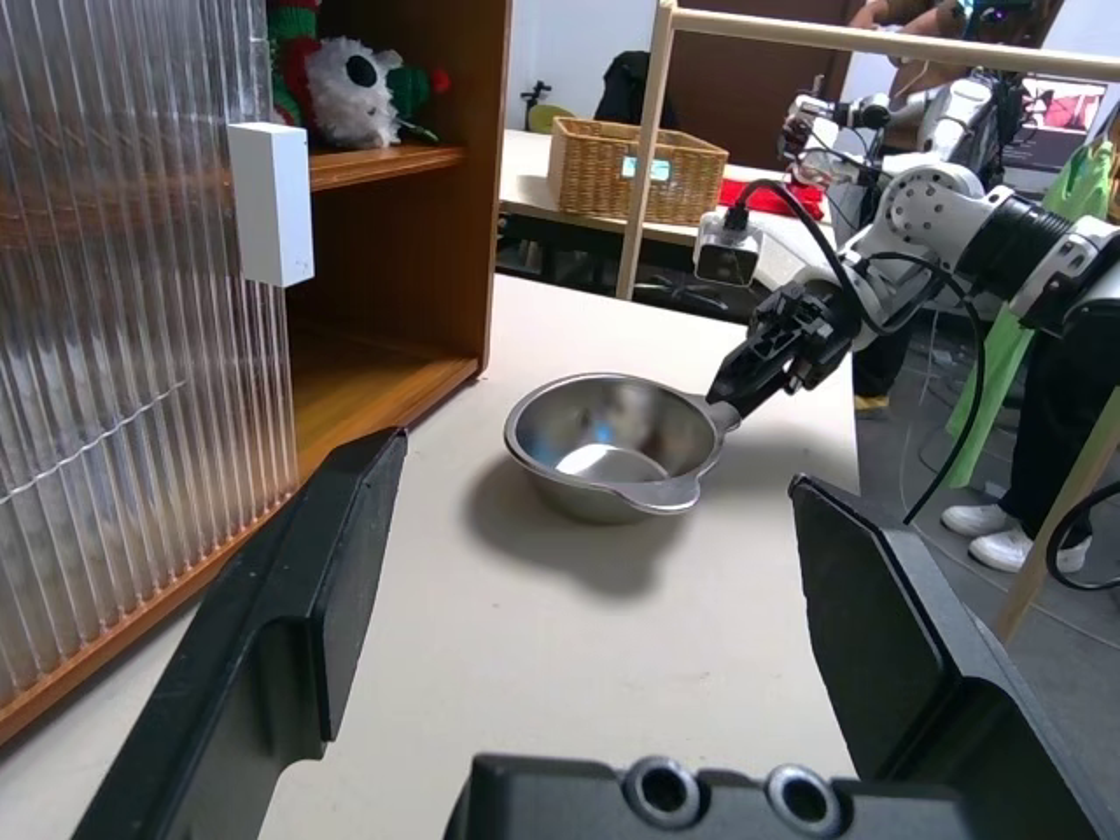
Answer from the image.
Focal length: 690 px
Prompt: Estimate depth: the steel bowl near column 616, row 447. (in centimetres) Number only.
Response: 44.6

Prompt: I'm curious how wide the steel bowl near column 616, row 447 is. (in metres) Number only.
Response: 0.112

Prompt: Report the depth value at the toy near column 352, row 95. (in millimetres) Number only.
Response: 360

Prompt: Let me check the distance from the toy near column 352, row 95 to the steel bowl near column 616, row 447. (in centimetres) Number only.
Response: 25.3

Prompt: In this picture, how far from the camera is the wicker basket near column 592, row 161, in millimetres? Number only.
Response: 1183

